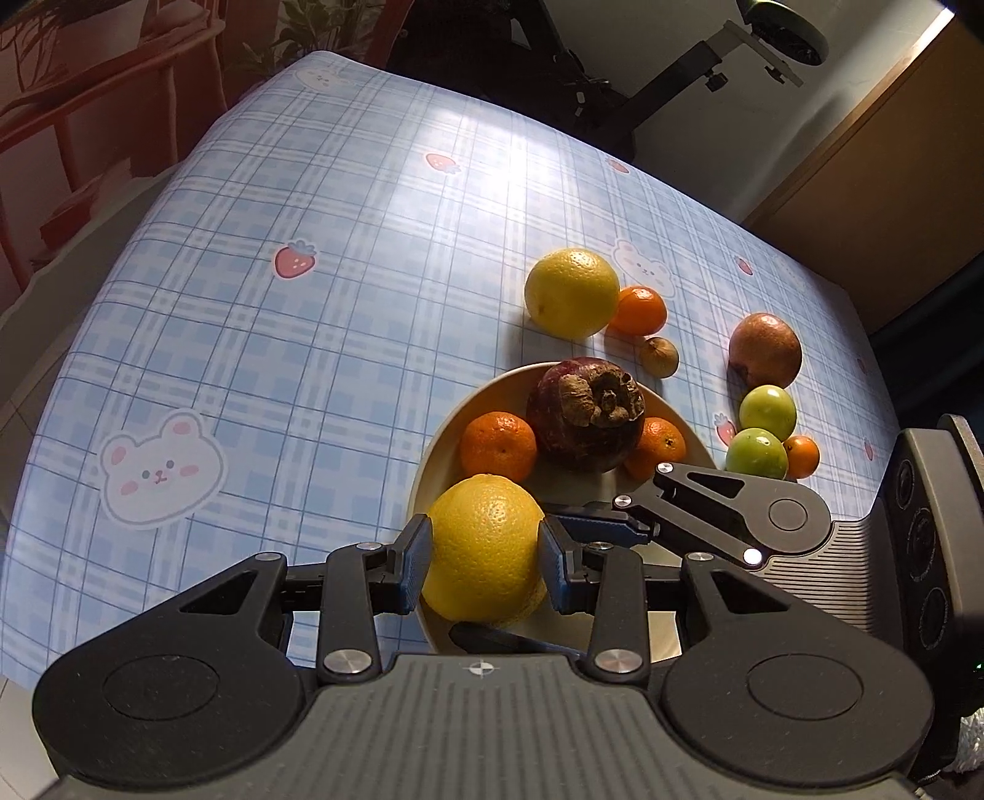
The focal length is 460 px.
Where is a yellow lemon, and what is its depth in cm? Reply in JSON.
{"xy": [483, 576], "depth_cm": 14.3}
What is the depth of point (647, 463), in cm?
23.6
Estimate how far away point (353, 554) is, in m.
0.099
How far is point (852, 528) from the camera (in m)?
0.137
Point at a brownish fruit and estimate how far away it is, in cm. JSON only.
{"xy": [763, 351], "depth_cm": 30.7}
